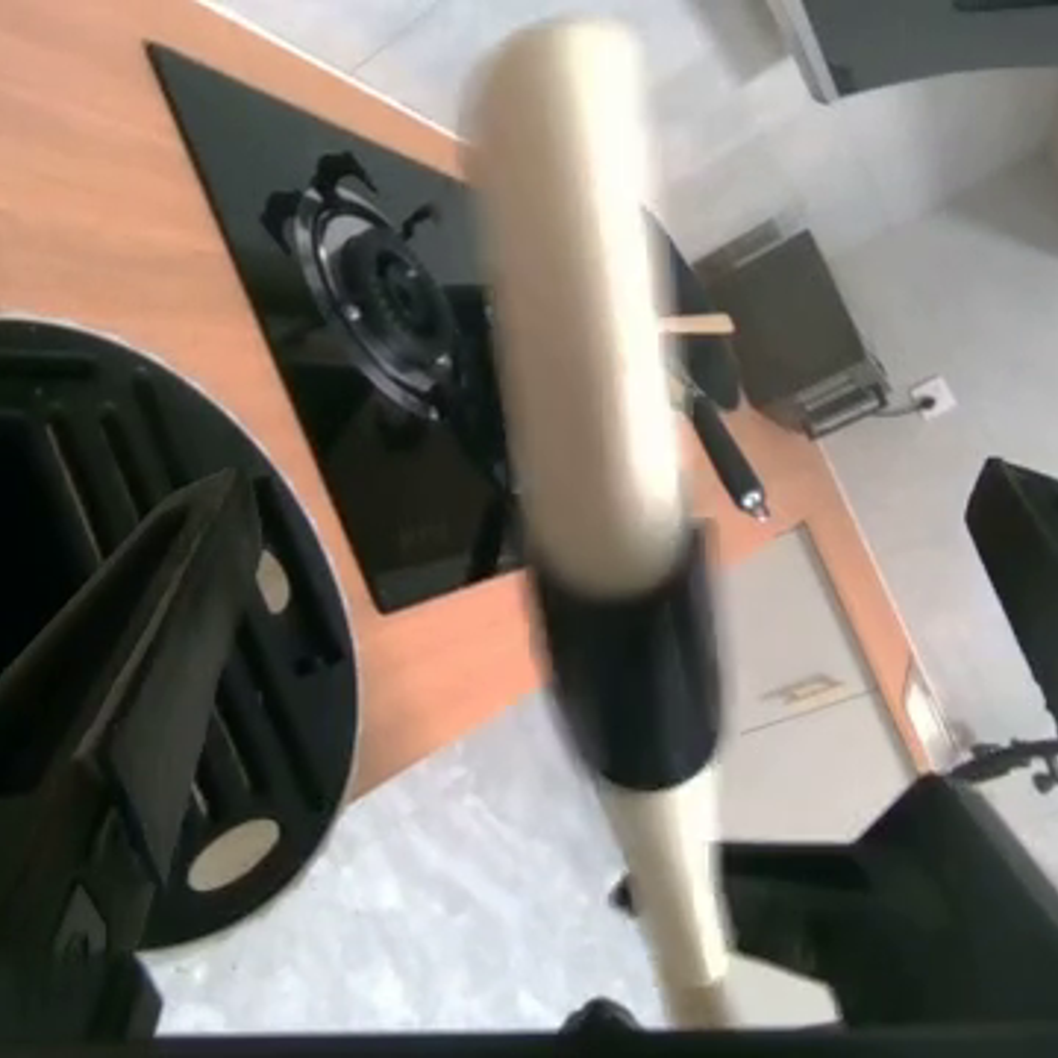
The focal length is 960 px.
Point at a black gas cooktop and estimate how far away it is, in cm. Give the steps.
Pixel: (348, 221)
Endpoints: (305, 112), (494, 574)
Apparent size = √((494 - 305)² + (574 - 112)²) = 499 px
Actual size ≈ 37.8 cm
Depth = focal length · actual size / apparent size = 960 · 37.8 / 499 = 72.7 cm
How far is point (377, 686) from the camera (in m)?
0.569
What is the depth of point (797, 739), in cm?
198.1
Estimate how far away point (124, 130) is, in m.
0.537
